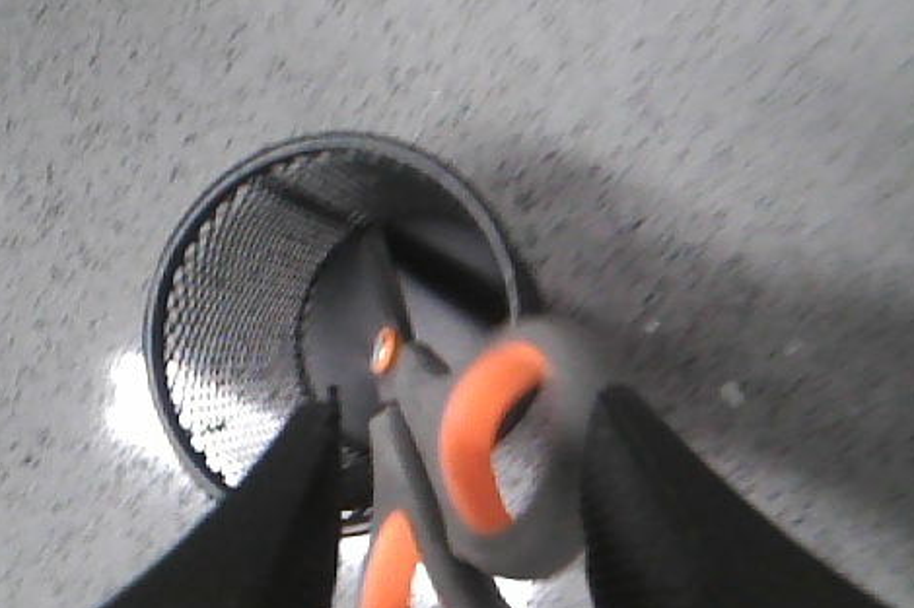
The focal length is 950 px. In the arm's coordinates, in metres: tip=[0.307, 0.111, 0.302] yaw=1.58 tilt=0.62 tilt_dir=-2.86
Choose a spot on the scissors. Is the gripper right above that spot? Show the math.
Scissors: at (440, 424)
Spot straight below the gripper: (510, 460)
Error right in the image ≈ -0.012 m
Error up in the image ≈ 0.006 m
Image right, in the arm's axes = (cos(yaw), sin(yaw)) = (cos(1.58), sin(1.58)) = (-0.009, 1.000)
Image up, in the arm's axes = (-sin(yaw), cos(yaw)) = (-1.000, -0.009)
Move = error right × image right + error up × image up = -0.012 × (-0.009, 1.000) + 0.006 × (-1.000, -0.009) = (-0.006, -0.012) m
Goal = tip + move = (0.307, 0.111) + (-0.006, -0.012) = (0.301, 0.099) m
Distance to move = √((-0.006)² + (-0.012)²) = 0.013 m
Lined up (within 0.02 m)? 0.013 < 0.02, so yes
